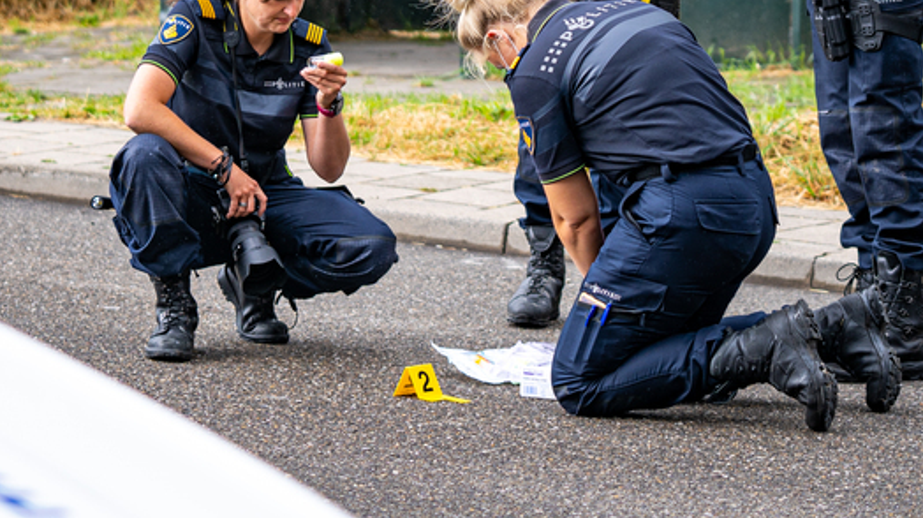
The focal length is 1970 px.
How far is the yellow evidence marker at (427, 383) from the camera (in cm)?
516.4
